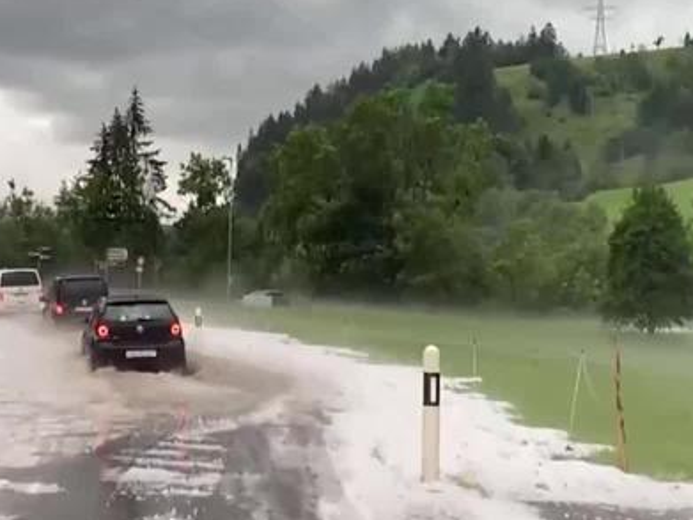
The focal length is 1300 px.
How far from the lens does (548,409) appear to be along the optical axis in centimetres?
1940

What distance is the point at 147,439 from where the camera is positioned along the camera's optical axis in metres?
14.2

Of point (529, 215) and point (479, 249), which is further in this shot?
point (529, 215)

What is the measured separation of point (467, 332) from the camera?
44.5 m

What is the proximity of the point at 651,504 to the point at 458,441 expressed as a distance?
3833mm

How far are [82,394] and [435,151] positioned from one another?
47402 mm

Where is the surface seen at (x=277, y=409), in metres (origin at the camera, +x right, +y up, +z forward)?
(-0.96, -2.04, 17.90)

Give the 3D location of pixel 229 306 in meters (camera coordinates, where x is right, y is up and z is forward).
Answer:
(-5.52, -2.18, 61.15)

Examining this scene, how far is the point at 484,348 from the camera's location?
37.2 meters

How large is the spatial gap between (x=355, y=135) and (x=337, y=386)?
43.2m

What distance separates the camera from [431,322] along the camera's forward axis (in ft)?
165

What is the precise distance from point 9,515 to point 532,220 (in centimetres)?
6783

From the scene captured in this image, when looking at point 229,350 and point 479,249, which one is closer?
point 229,350

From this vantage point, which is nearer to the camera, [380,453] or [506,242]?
[380,453]

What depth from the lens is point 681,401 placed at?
77.1 feet

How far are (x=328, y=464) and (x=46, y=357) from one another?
50.0 feet

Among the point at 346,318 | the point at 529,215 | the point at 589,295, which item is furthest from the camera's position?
the point at 529,215

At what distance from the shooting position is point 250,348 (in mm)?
32036

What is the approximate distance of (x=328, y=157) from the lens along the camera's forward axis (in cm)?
6462

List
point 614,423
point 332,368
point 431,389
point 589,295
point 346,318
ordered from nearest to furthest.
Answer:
point 431,389 → point 614,423 → point 332,368 → point 346,318 → point 589,295

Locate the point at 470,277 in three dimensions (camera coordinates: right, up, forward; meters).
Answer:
(5.65, -0.81, 61.06)

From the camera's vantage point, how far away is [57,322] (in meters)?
34.8

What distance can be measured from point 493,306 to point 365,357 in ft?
85.6
